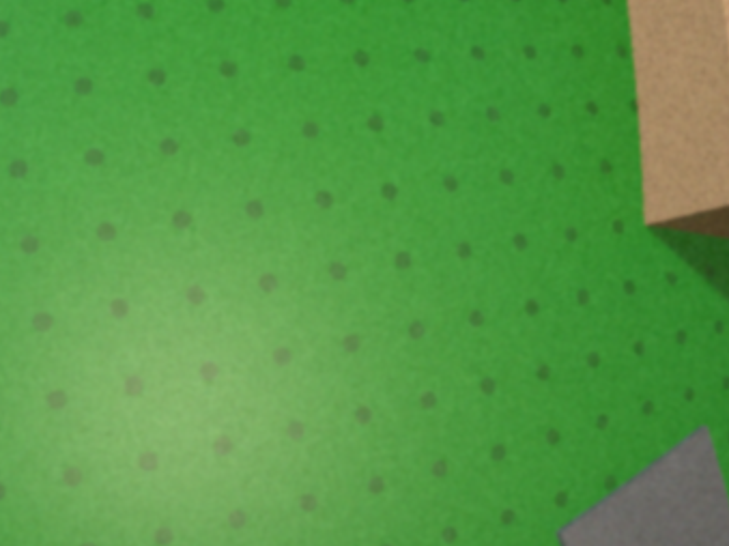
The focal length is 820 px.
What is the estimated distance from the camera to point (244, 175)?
17.5 cm

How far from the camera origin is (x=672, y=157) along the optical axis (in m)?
0.205

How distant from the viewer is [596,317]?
205mm

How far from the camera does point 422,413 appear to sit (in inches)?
7.25

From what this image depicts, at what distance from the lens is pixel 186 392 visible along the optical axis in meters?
0.165

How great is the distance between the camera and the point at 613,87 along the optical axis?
217 mm
